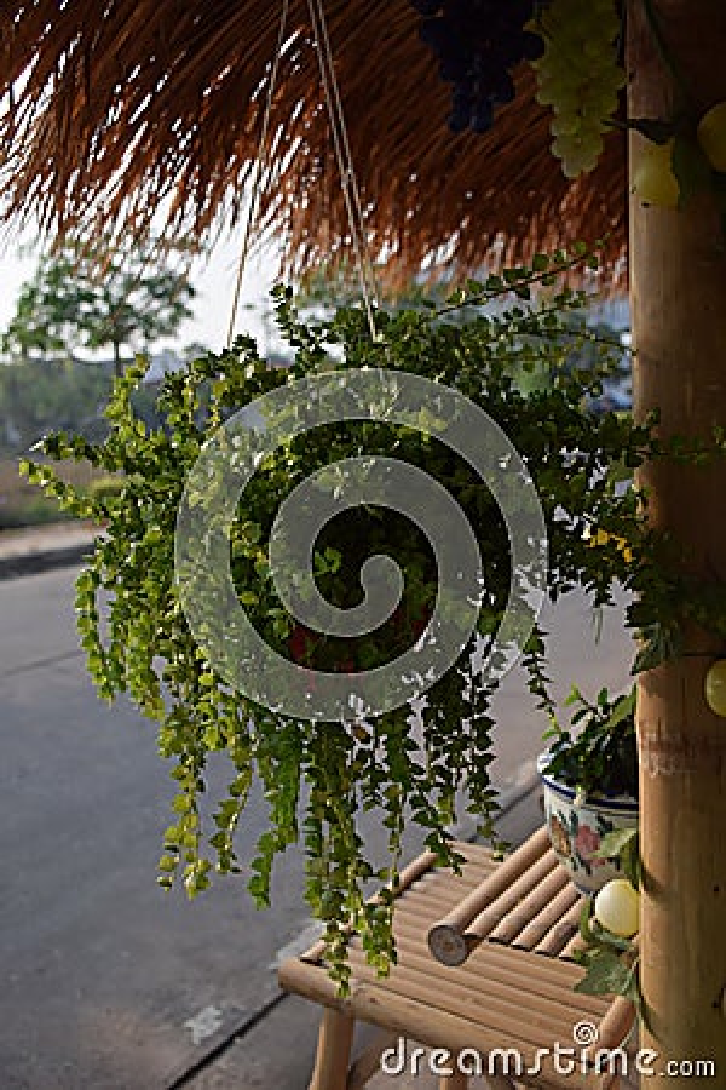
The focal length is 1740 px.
**Question:** Check whether the width of the potted plant @ (x=453, y=708) is under 1 foot. Reply YES or NO.
**Answer:** NO

**Question:** Is it the white flower pot @ (x=584, y=829) or the yellow fruit @ (x=654, y=175) that's larger?
**Answer:** the white flower pot

**Question:** Along the viewing direction, how far away is the yellow fruit @ (x=654, y=175)? In feet, please. No need to be exact. Don't use digits.
**Answer:** six feet

